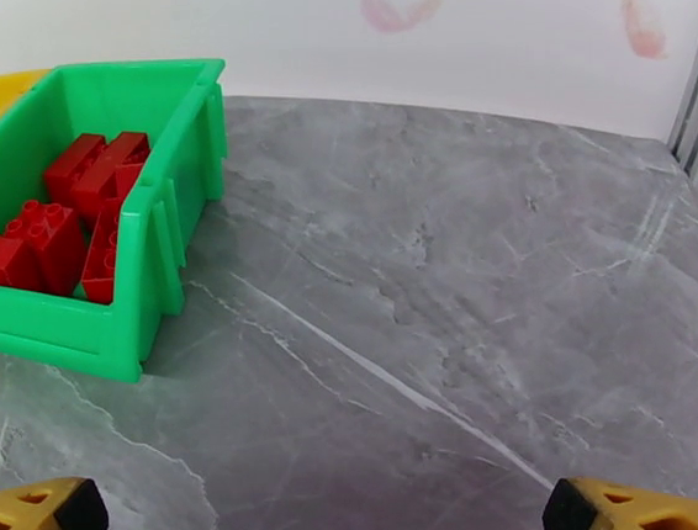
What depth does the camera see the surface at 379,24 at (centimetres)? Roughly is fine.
39 centimetres
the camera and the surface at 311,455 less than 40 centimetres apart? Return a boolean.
true
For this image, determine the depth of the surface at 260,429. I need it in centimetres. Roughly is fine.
20 centimetres
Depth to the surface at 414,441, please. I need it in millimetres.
203 millimetres
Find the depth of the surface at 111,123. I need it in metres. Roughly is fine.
0.29 metres
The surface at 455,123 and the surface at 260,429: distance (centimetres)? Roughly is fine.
29 centimetres
